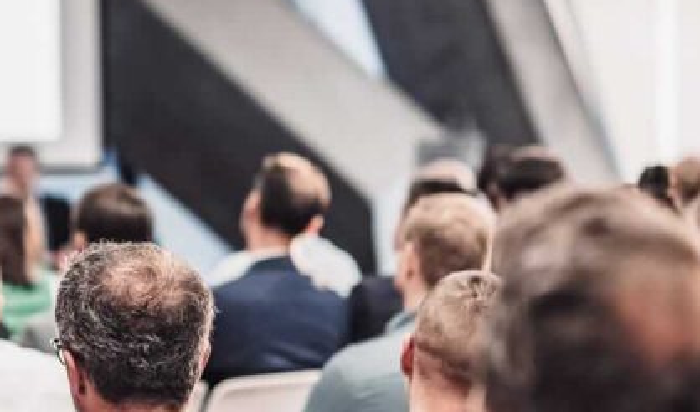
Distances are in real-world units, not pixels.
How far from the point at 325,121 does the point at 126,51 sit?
4.52 ft

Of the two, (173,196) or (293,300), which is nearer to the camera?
(293,300)

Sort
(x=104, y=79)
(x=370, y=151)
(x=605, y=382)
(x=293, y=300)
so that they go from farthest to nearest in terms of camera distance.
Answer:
1. (x=370, y=151)
2. (x=104, y=79)
3. (x=293, y=300)
4. (x=605, y=382)

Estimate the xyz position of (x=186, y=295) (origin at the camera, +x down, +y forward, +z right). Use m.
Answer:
(0.13, 2.41, -0.24)

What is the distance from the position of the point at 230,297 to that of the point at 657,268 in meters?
3.67

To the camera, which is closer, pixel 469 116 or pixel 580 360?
pixel 580 360

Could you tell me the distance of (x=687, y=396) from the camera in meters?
1.02

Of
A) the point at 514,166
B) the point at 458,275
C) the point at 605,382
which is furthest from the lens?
the point at 514,166

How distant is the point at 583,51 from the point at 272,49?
2.38 metres

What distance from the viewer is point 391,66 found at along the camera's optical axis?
1159 cm

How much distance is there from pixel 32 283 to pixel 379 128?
555cm

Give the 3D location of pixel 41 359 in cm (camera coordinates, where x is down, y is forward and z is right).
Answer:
(31, 338, -63)

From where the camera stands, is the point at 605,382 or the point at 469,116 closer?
the point at 605,382

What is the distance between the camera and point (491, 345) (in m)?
1.09

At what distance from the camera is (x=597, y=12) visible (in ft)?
37.3

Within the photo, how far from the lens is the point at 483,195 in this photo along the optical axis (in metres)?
6.46

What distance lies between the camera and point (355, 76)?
10.4 meters

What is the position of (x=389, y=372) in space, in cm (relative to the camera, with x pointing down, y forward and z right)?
(35, 351, 8)

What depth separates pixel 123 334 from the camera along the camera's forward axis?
7.74 feet

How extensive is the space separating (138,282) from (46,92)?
6124mm

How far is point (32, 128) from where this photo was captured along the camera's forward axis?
8.31 metres

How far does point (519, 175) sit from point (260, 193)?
1.24m

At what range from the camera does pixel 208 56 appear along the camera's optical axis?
400 inches
